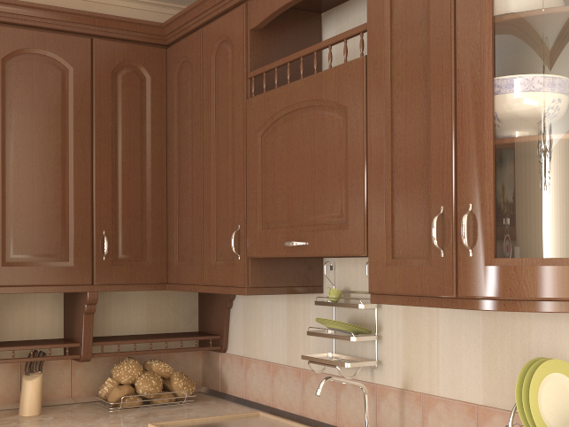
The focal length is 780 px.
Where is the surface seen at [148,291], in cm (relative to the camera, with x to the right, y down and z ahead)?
(-58, 33, 328)

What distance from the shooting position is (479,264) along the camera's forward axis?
169cm

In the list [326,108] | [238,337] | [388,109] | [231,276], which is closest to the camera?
[388,109]

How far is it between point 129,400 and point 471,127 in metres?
1.81

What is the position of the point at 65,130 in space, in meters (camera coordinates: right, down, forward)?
(-0.80, -0.30, 2.83)

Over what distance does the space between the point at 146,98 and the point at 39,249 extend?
28.0 inches

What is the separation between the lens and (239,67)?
8.44 feet

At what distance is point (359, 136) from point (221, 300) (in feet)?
4.54

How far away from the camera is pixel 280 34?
2.62 meters

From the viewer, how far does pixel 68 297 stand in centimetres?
302

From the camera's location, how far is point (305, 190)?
224cm

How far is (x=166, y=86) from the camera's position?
3.07m

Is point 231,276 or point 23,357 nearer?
point 231,276

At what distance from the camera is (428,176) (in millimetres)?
1828

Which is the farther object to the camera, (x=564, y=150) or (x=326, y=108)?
(x=326, y=108)

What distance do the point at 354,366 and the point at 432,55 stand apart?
0.97 m

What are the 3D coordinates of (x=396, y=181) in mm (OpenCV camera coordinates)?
(270, -77, 1929)

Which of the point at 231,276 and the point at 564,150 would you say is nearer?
the point at 564,150

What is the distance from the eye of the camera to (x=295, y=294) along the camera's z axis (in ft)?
9.22

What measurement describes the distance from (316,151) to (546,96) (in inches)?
27.8

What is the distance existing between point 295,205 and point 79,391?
1.38 meters

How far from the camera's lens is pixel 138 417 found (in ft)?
9.12

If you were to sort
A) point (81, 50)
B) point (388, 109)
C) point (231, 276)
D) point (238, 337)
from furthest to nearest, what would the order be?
point (238, 337) > point (81, 50) > point (231, 276) > point (388, 109)
